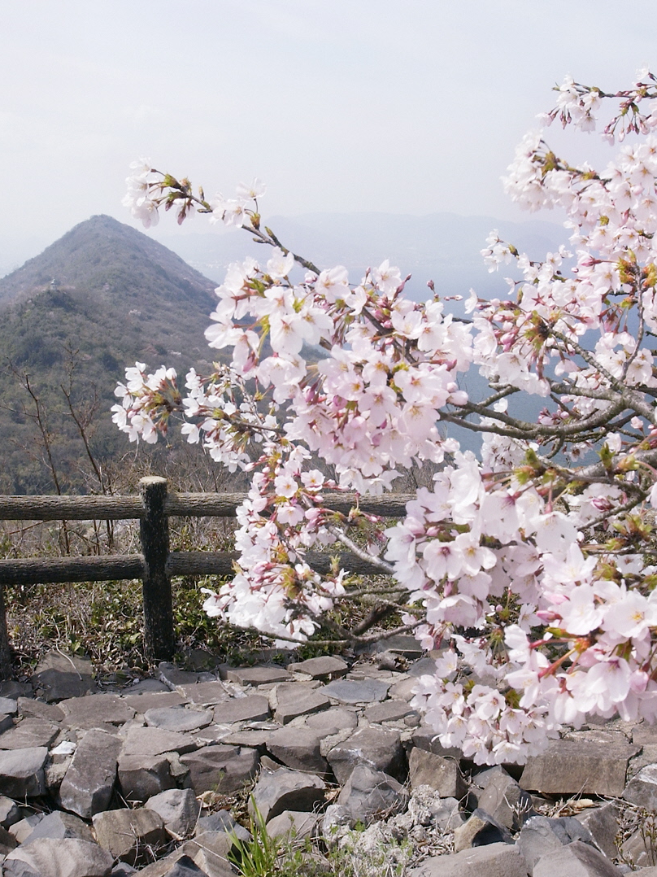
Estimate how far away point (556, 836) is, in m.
2.654
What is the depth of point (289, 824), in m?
2.863
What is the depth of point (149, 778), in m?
3.160
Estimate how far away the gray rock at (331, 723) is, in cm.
361.3
